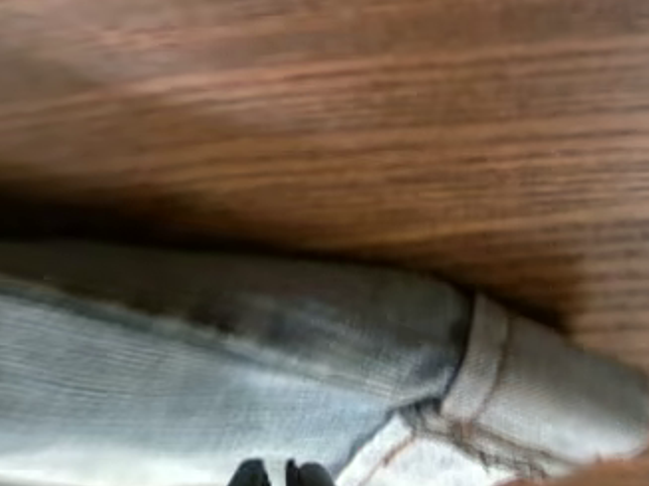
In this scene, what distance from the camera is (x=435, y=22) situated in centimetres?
9.2

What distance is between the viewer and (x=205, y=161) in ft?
0.358

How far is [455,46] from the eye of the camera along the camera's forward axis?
0.309 ft

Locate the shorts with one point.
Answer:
(62, 397)

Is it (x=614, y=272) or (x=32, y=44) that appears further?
(x=614, y=272)

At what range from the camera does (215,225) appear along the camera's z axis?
0.117 meters

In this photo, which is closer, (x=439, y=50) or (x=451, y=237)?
(x=439, y=50)

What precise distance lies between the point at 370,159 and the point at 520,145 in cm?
2.4

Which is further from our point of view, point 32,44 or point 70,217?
point 70,217

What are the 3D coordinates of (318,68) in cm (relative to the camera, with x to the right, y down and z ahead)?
(-0.1, -2.6, 9.8)

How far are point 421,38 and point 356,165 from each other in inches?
0.91

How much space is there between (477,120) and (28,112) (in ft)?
0.240

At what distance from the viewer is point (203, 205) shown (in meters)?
0.115

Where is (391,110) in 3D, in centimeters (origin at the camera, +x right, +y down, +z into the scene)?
(1.0, -2.1, 10.1)

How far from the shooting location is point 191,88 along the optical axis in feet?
0.330

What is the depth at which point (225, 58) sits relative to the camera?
3.83 inches

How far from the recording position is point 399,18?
92mm

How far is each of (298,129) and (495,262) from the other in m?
0.044
